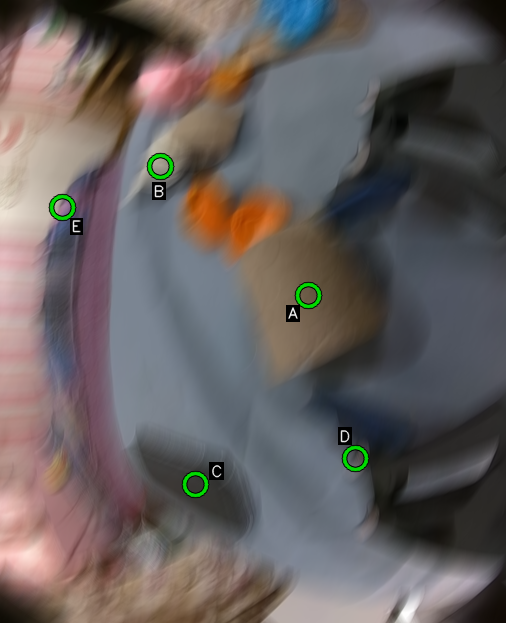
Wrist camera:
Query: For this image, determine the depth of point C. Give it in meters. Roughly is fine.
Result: About 0.16 metres
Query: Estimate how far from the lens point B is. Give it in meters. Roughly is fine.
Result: About 0.17 metres
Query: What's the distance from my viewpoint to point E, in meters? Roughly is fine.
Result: About 0.79 metres
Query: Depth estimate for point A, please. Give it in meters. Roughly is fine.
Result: About 0.08 metres
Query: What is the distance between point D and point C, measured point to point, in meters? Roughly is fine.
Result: About 0.15 metres
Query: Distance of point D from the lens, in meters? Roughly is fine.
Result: About 0.07 metres
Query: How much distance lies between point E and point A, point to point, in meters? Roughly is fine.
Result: About 1.22 metres
